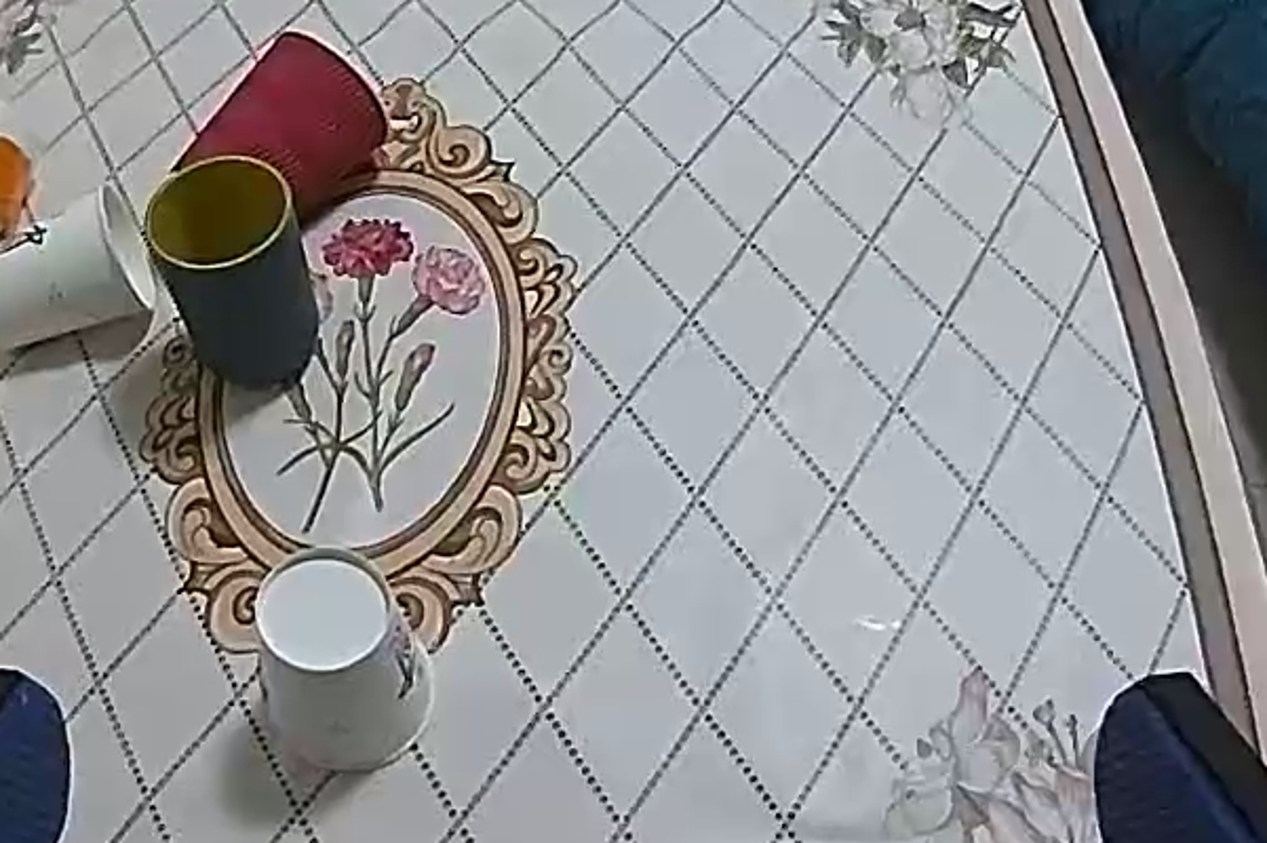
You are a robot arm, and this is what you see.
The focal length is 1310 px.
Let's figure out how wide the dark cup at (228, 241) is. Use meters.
Around 0.066 m, I'd say.
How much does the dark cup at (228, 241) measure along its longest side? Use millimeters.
118 mm, roughly.
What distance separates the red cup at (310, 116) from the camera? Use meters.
About 0.685 m.
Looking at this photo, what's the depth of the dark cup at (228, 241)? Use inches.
Looks like 24.5 in.
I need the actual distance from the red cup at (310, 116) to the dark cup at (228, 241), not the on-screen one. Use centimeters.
About 9.9 cm, straight-line.
